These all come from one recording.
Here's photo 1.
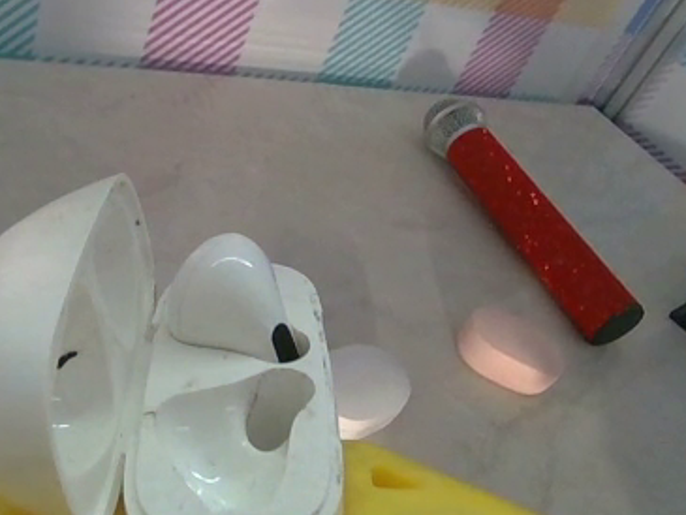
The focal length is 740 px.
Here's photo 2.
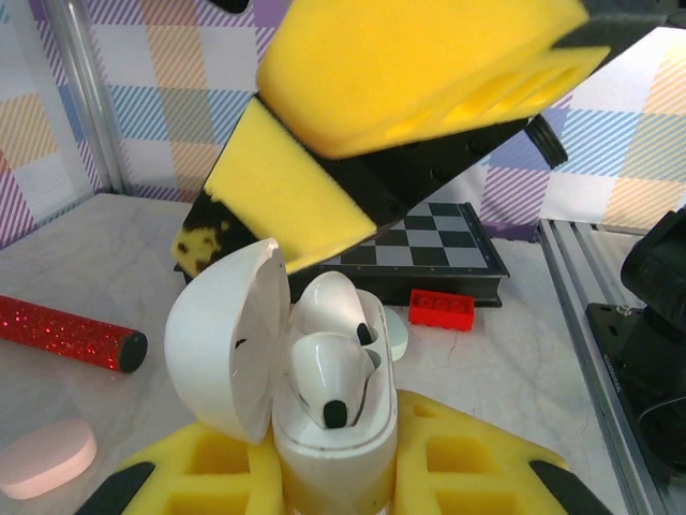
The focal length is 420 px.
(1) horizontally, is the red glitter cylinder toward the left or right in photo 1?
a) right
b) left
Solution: a
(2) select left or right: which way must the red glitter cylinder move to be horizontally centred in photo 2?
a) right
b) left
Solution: a
